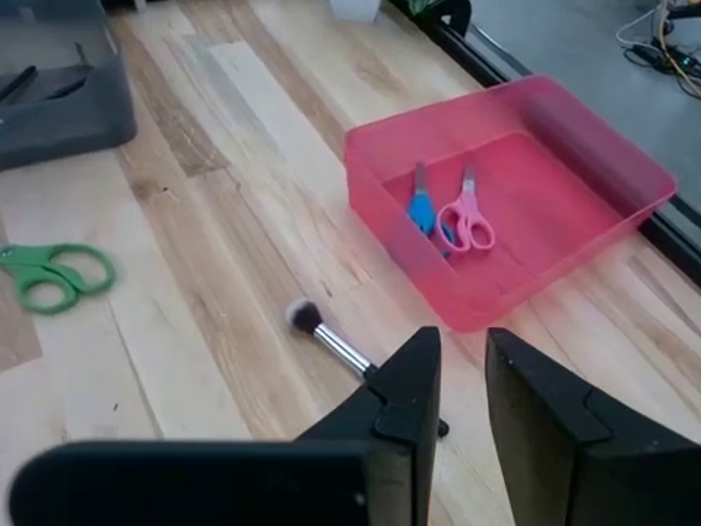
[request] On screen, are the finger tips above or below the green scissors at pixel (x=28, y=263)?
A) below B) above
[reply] A)
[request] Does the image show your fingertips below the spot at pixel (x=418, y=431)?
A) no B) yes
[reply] A)
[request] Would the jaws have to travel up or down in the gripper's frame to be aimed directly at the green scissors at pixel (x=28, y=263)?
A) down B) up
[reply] A)
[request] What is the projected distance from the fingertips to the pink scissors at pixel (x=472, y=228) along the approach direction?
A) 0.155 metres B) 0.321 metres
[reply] B)
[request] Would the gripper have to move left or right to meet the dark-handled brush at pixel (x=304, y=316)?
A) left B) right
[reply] A)
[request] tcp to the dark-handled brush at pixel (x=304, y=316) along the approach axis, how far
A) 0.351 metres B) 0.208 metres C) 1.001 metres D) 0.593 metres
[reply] B)
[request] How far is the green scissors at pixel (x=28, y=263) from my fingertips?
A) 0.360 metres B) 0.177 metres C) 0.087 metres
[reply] A)
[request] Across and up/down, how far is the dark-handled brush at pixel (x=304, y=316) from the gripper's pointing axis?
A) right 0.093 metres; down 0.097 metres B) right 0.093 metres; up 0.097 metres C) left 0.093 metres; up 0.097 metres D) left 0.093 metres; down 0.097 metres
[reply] D)
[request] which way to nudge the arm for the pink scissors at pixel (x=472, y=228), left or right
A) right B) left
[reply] A)
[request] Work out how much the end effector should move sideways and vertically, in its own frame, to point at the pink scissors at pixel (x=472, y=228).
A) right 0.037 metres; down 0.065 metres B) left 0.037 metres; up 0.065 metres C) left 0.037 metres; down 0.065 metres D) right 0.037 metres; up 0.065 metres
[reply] A)
